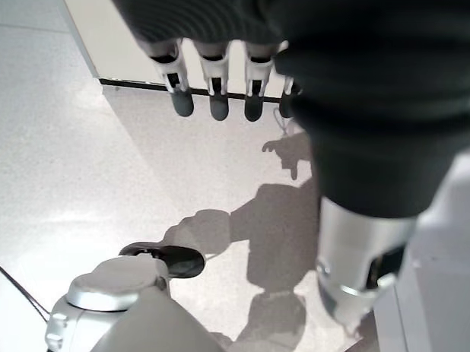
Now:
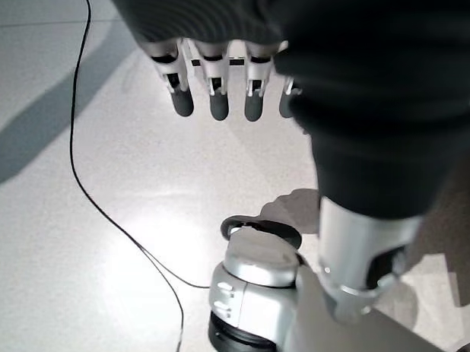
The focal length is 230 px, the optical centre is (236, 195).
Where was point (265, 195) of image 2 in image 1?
[172, 219]
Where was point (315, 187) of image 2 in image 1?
[220, 211]
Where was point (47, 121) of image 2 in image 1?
out of view
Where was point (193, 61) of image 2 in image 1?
[99, 81]
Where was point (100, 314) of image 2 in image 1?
out of view
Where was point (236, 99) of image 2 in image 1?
[145, 123]
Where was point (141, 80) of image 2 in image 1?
[35, 93]
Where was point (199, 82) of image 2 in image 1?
[105, 102]
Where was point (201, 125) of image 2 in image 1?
[105, 144]
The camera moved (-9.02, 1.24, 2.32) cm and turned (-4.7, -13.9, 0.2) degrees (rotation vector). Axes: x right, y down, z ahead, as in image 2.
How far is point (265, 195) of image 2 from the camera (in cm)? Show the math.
Match in image 1: (172, 219)
Lens distortion: small
With the camera's turn undone = (172, 219) rotated by (4.7, 13.9, -0.2) degrees = (230, 200)
Disparity in x = 230 - 265 = -35 px
Pixels from centre = 230 - 236 = -6 px
Depth = (focal length × move right - pixels from centre × move ahead) / disparity = (230 × (-9.02) - (-6) × 2.32) / (-35) = (-2074.6 - (-13.92)) / (-35) = -2060.68 / (-35) = 58.9 cm
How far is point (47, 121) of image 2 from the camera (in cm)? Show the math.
Match in image 1: out of view, so can't triangulate
Depth ≈ 64.7 cm
